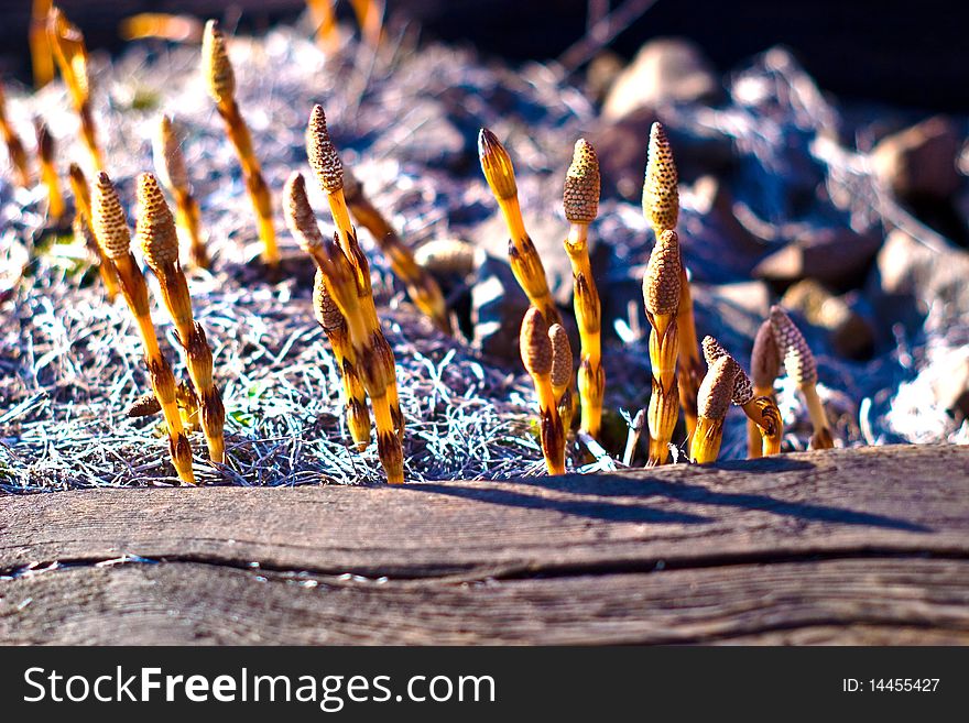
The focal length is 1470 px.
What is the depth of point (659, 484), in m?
0.606
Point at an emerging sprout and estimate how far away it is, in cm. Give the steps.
Location: (661, 222)
Opposite edges: (654, 123), (692, 431)
Apparent span = √((692 − 654)² + (431 − 123)²) = 310 px
Actual span ≈ 13.0 cm
Distance = focal length × actual span / apparent span = 1470 × 13.0 / 310 = 61.6 cm
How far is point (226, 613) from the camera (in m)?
0.572
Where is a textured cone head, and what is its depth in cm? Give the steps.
Location: (661, 183)
Opposite edges: (659, 123), (663, 229)
Apparent span = √((663 − 659)² + (229 − 123)²) = 106 px
Actual span ≈ 4.4 cm
Distance = focal length × actual span / apparent span = 1470 × 4.4 / 106 = 61.0 cm
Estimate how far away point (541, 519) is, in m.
0.592
